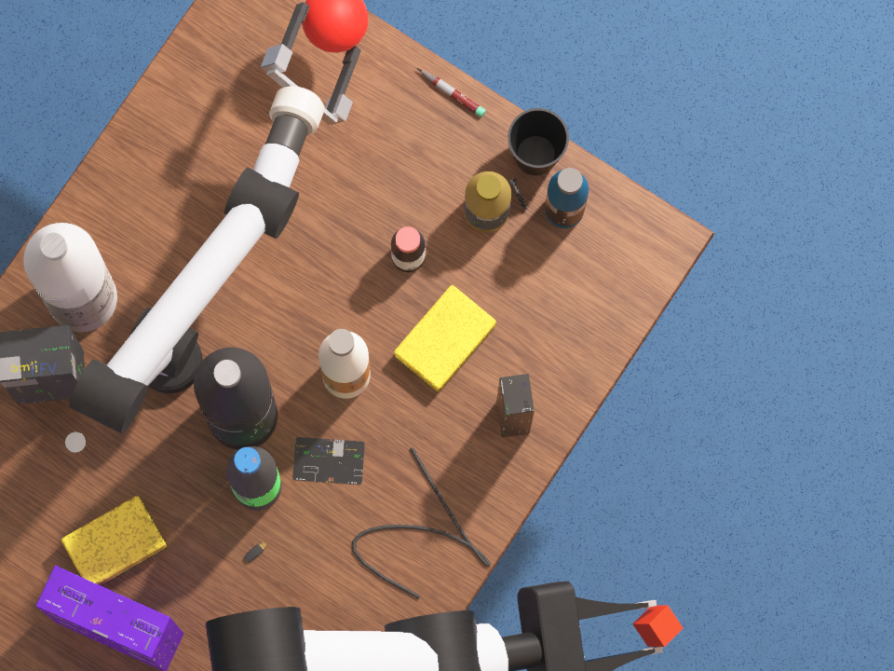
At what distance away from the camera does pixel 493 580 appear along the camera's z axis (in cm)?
450.8

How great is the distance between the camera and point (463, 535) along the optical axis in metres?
3.878

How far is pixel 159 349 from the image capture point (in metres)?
3.634

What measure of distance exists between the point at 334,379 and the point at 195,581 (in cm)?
31.5

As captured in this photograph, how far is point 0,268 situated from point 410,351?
92.8 cm

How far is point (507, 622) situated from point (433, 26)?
2.916 feet

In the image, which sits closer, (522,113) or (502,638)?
(502,638)

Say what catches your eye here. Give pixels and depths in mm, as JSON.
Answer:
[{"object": "bottle", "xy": [566, 198], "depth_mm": 3826}]

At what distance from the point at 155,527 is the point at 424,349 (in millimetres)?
396

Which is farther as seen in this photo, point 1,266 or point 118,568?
point 1,266

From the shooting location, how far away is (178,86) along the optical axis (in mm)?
3985

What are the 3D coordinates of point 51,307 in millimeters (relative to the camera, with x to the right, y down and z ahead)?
(-478, -34, 3795)

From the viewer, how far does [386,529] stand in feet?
12.743

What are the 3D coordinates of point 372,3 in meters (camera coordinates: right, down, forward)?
(-0.110, -0.493, 4.664)

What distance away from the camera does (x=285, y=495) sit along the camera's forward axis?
389.1 cm

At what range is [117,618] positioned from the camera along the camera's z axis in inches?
143.71

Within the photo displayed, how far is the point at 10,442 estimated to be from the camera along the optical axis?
3901mm
